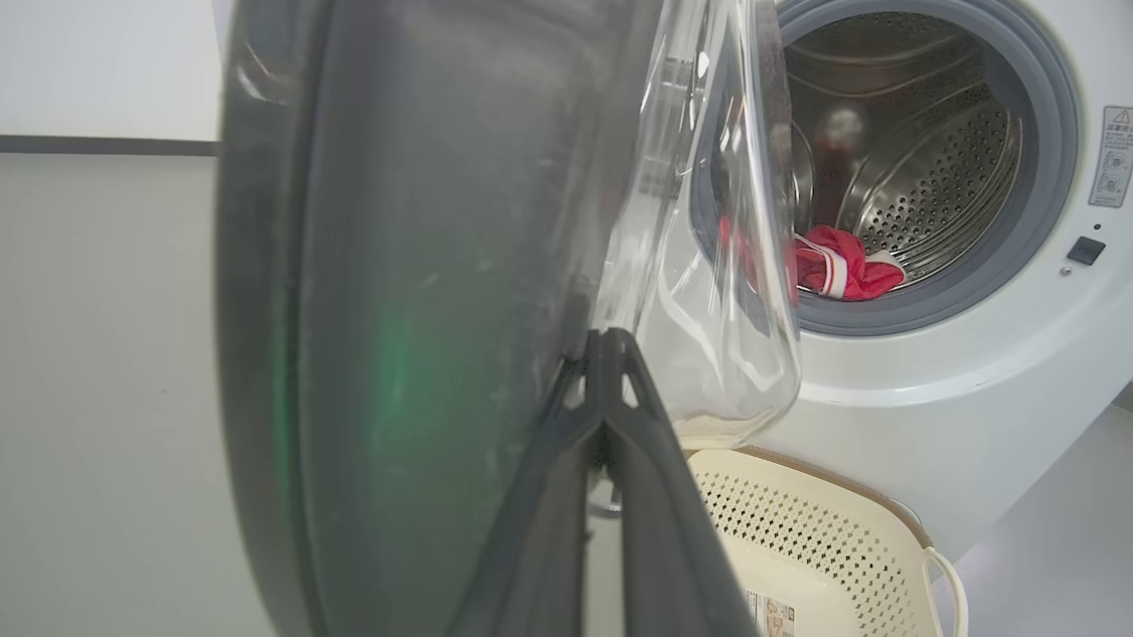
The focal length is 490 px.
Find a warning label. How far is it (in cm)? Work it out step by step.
Location: (1119, 142)
Endpoints: (1107, 205), (1124, 107)
Apparent size = √((1124 − 1107)² + (205 − 107)²) = 99 px
Physical size ≈ 8.2 cm
Depth = focal length × physical size / apparent size = 490 × 8.2 / 99 = 40.6 cm
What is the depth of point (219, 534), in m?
0.544
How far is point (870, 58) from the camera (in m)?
0.707
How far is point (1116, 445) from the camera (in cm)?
103.4
